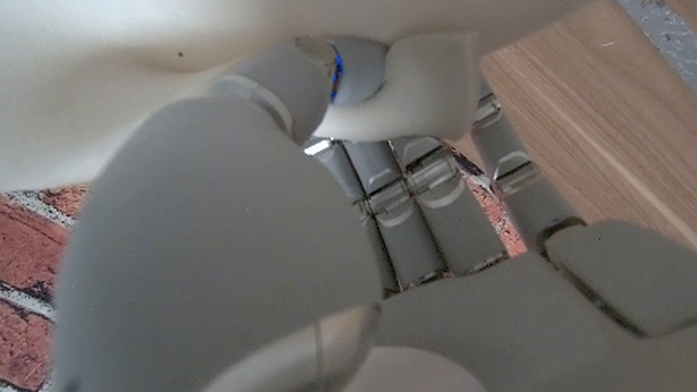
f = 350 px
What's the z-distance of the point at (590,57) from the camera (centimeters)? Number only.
23

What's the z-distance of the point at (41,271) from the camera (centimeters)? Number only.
34

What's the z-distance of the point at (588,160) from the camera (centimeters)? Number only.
32

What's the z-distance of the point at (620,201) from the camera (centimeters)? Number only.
35

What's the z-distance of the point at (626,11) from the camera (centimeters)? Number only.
19

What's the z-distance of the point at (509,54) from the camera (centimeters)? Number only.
27

